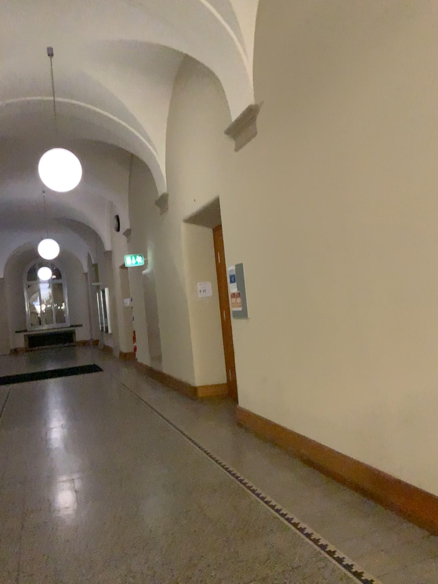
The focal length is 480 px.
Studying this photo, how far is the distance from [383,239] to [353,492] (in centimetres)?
180

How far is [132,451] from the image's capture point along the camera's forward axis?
4848 mm

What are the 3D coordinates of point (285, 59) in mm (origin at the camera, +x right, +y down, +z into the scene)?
(558, -1881, 4023)

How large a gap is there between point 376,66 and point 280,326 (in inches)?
91.1

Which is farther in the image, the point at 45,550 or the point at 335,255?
the point at 335,255

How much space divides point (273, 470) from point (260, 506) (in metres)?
0.69

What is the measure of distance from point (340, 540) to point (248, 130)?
11.8ft

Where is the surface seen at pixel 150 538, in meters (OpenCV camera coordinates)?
(-0.43, 1.61, 3.08)

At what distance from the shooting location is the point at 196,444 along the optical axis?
4.90 m

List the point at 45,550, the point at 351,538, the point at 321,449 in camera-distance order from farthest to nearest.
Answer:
the point at 321,449 → the point at 45,550 → the point at 351,538

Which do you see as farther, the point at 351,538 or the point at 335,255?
the point at 335,255

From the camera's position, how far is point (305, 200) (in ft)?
12.8

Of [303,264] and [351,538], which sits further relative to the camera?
[303,264]

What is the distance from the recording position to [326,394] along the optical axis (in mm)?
3834

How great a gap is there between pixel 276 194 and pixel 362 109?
131 centimetres

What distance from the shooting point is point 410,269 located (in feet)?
9.41

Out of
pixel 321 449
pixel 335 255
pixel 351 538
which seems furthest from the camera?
pixel 321 449

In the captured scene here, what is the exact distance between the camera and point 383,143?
9.80 ft

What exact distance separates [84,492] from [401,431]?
2.51 metres

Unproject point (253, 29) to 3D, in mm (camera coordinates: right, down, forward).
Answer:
(329, -2390, 4520)

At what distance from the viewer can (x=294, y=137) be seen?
13.0 feet

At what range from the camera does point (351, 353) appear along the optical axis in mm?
3488

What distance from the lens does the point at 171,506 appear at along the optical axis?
352cm
